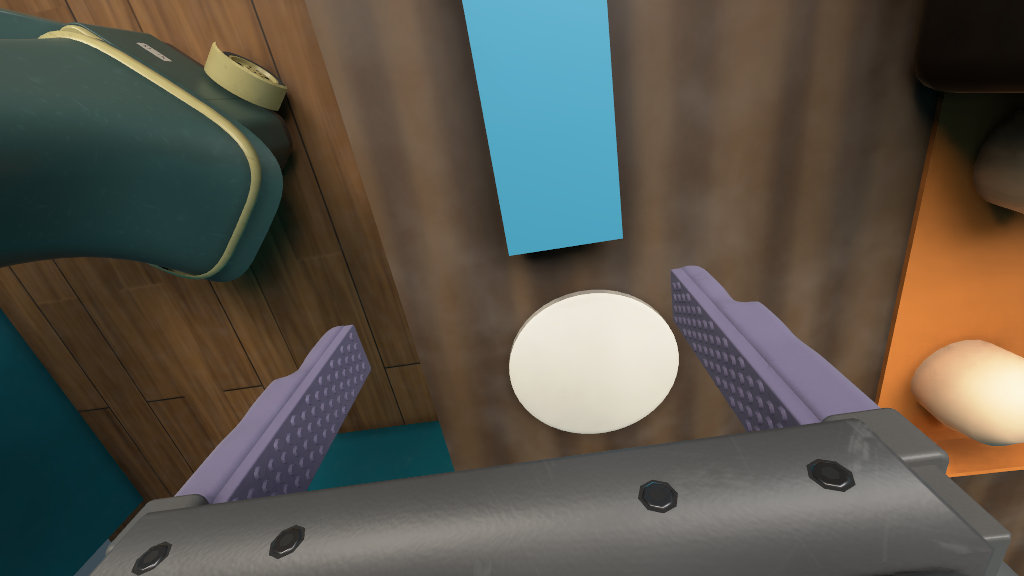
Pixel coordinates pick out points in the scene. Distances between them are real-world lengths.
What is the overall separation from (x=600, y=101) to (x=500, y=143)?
50mm

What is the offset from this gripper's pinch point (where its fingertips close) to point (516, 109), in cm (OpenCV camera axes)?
(0.2, -9.4, 4.7)

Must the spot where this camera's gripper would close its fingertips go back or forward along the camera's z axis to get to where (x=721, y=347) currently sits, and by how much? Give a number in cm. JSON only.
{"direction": "back", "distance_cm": 4.4}

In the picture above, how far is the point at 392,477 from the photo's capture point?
1.180 m

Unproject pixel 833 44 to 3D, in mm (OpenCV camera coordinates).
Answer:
(155, -117, 208)

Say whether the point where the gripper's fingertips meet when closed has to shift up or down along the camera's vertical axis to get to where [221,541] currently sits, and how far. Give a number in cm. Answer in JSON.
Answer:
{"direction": "down", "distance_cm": 2.4}

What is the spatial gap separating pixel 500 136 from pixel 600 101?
48 millimetres

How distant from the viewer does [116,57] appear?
27.62 inches

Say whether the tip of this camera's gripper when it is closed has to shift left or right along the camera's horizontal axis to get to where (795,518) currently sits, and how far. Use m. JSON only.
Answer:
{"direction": "right", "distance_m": 0.032}

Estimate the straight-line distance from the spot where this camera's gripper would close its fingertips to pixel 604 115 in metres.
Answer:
0.112

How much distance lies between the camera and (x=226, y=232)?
2.705 ft

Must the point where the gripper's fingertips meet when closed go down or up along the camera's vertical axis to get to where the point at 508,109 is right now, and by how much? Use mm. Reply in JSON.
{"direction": "up", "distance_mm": 95}

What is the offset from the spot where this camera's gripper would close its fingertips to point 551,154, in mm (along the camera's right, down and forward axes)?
(19, -76, 55)

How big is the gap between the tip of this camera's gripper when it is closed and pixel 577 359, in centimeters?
13.7

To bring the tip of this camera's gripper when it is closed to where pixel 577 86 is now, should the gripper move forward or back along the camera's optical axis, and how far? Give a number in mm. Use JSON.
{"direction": "forward", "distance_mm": 42}

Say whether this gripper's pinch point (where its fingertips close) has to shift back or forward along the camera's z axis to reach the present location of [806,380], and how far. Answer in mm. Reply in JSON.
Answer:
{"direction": "back", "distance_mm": 68}

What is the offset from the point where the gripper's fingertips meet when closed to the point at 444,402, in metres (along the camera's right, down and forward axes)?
(-0.047, 0.068, 0.149)

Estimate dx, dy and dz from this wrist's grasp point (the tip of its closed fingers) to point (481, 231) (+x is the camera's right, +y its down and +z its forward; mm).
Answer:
(-18, -45, 97)

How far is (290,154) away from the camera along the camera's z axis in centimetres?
103.0

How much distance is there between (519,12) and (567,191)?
0.080 meters
